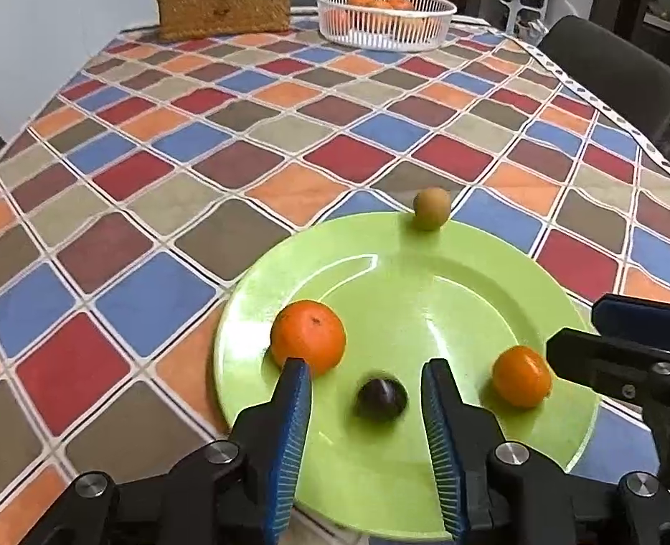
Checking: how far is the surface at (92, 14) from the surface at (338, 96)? 1.619 m
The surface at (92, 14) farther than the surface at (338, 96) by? 0.903 m
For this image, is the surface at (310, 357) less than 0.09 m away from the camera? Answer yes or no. no
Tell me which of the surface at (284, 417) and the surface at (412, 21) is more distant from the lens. the surface at (412, 21)
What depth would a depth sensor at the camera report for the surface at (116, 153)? 0.414 m
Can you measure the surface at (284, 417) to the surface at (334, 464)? 0.117 m
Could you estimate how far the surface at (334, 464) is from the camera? 0.194 m
